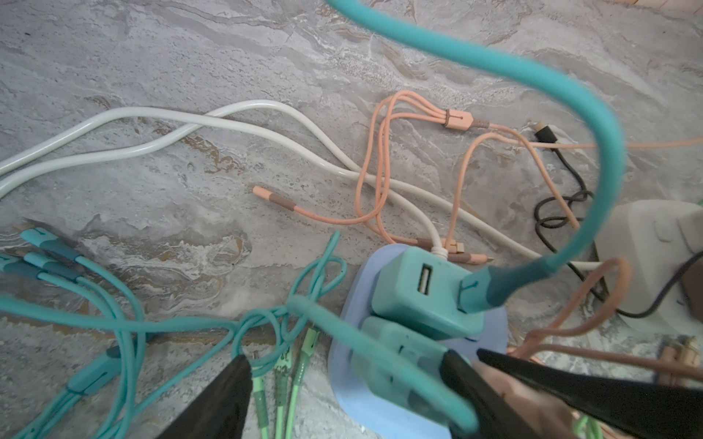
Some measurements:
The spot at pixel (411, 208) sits 20 cm from the camera.
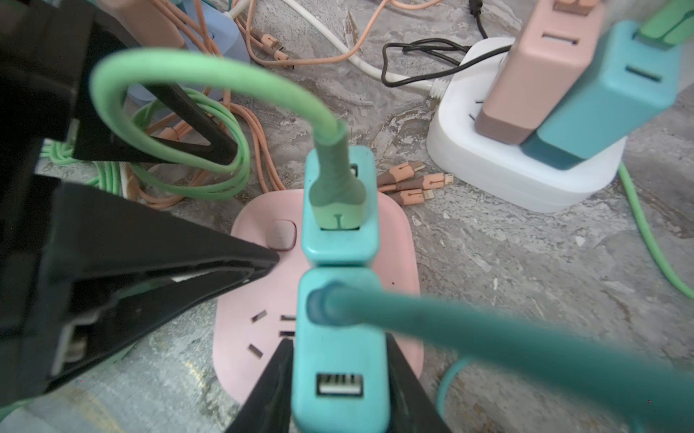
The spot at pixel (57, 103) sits 7 cm from the camera.
